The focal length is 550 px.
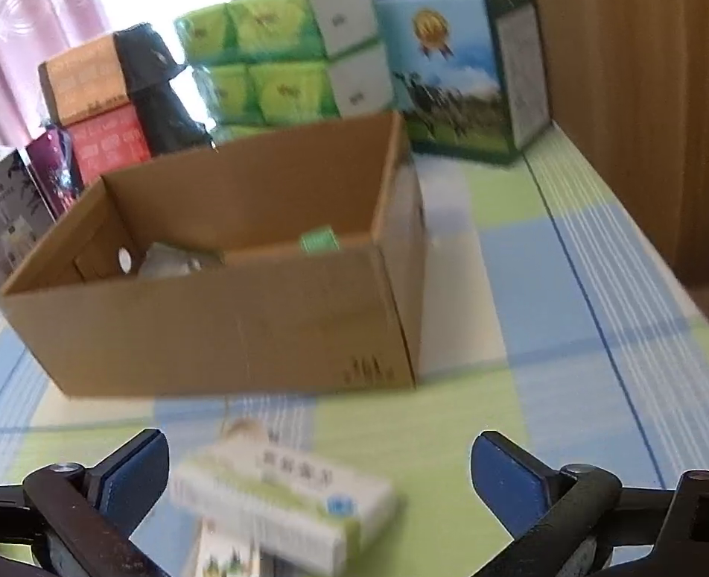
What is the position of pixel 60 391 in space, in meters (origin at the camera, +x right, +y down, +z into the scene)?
(-0.286, 0.100, 0.484)

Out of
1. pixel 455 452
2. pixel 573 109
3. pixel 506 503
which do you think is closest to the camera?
pixel 506 503

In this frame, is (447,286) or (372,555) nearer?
(372,555)

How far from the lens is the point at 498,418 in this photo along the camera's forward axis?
0.356 metres

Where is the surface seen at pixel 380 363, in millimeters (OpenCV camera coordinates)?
(18, 51, 378)

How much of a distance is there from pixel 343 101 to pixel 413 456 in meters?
0.360

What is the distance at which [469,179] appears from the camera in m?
0.601

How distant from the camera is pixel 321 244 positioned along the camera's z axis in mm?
465

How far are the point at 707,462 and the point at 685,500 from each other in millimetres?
275

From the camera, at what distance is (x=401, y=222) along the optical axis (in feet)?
1.285

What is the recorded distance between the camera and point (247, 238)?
0.584m

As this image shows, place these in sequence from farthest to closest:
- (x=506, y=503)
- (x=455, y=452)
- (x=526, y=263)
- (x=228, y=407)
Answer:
(x=526, y=263), (x=228, y=407), (x=455, y=452), (x=506, y=503)

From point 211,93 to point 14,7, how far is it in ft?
3.767

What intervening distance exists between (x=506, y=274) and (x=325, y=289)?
19.5cm

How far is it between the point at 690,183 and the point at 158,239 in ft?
2.709

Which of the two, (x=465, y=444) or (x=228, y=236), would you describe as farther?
(x=228, y=236)

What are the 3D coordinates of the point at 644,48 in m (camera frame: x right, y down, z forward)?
(0.422, -0.346, 0.671)

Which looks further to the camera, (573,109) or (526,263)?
(573,109)

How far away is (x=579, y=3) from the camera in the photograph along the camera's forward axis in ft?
2.091

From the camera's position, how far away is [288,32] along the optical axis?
51.5 centimetres

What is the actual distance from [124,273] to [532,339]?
42.9cm

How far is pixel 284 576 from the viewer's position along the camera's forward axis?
297mm

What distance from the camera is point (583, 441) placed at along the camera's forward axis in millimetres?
322
